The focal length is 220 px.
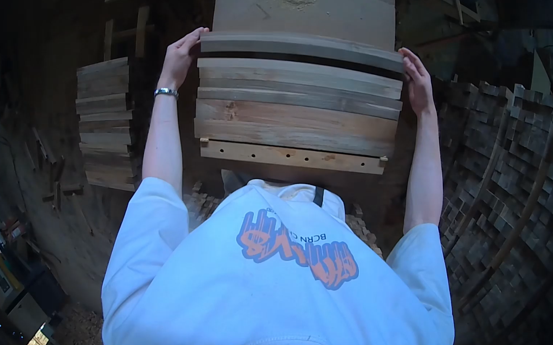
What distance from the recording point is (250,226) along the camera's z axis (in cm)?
31.0

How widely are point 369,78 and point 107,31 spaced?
153.6 centimetres

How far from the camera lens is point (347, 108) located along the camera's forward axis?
0.457 meters

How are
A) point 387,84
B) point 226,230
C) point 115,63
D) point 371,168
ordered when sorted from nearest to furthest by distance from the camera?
point 226,230
point 387,84
point 371,168
point 115,63

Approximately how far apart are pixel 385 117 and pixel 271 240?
378mm

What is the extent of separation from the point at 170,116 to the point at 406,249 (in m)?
0.484

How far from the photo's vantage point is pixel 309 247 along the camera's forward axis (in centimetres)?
32.6

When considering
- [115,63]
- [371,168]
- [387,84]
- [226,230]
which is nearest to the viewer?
[226,230]

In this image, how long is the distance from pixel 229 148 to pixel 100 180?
3.477 ft

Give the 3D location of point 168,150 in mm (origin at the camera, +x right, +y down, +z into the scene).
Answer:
(-195, -39, 365)

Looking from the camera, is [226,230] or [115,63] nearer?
[226,230]

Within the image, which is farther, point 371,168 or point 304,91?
point 371,168

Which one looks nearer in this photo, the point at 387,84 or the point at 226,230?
the point at 226,230

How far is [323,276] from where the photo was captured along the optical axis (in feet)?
0.874

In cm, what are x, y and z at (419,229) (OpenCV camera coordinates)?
(25.7, 10.7, 32.9)

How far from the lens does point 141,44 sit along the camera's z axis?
3.097 ft

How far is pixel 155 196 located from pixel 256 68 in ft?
1.055

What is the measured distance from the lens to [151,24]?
2.988ft

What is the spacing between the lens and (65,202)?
5.117 ft

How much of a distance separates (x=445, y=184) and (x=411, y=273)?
963 millimetres

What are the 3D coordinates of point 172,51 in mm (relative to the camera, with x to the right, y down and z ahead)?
(-213, -246, 368)

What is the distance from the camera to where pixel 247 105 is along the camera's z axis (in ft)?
1.522

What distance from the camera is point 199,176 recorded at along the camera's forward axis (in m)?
1.418
